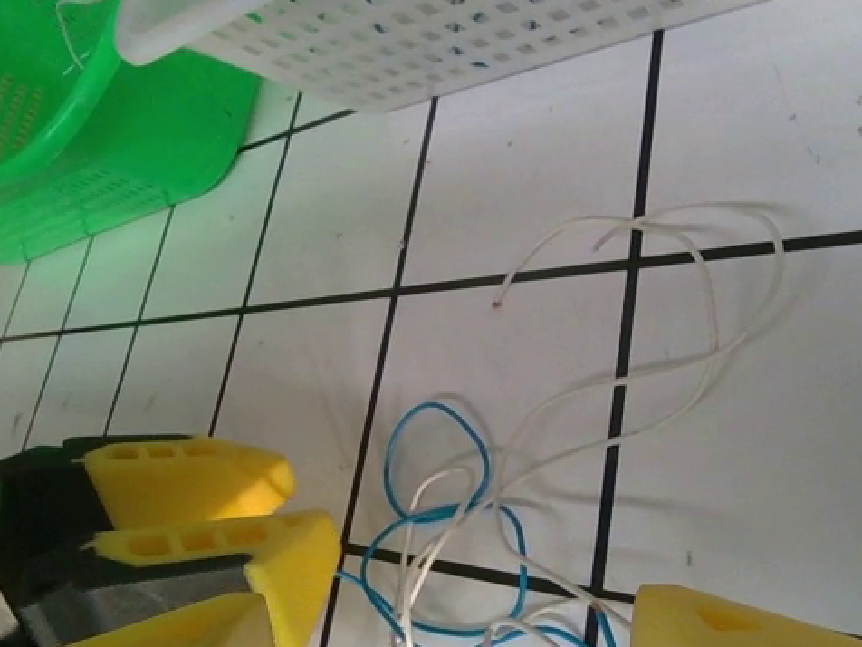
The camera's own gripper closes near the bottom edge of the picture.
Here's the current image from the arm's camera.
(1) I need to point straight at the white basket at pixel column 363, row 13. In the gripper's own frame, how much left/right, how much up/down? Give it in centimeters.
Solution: 2.5 cm left, 7.1 cm up
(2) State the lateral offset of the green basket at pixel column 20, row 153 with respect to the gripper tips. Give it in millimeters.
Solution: 188 mm left
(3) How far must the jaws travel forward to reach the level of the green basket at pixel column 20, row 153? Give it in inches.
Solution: 10.2 in
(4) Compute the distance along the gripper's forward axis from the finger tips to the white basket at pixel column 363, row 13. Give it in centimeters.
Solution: 18.8 cm
